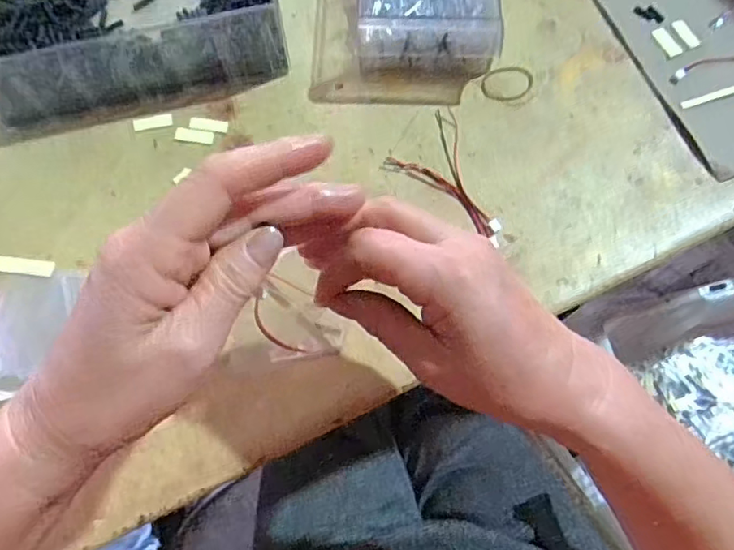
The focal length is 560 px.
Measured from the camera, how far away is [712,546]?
24.9 cm

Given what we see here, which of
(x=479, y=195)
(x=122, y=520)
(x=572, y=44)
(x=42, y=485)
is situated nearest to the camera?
(x=42, y=485)

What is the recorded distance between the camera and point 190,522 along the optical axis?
1.005 m

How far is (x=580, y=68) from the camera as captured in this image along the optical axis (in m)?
0.430

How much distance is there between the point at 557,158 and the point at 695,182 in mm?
99

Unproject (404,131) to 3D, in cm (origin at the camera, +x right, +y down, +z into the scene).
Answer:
(2.9, -10.7, 41.5)

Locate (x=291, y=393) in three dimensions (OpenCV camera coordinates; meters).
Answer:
(-0.047, 0.075, 0.354)

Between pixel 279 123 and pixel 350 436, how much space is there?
1.194 ft

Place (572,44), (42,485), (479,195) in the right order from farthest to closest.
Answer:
(572,44) → (479,195) → (42,485)

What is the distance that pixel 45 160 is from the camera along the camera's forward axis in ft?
1.376

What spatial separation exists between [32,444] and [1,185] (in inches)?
11.08

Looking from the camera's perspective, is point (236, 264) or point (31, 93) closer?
point (236, 264)

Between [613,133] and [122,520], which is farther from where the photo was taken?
[613,133]

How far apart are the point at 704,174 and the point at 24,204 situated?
48.7 cm

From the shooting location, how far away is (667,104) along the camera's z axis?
1.362ft

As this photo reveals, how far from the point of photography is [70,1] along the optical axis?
450 mm

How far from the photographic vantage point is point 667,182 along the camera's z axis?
1.297 feet

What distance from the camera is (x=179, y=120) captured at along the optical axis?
0.423 metres

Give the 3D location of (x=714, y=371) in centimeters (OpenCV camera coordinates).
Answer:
(48.3, 13.5, 75.0)

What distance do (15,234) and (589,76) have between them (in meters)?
0.434

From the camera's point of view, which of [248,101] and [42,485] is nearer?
[42,485]

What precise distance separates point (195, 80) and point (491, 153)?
0.743 ft

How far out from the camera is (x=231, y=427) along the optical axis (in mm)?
347
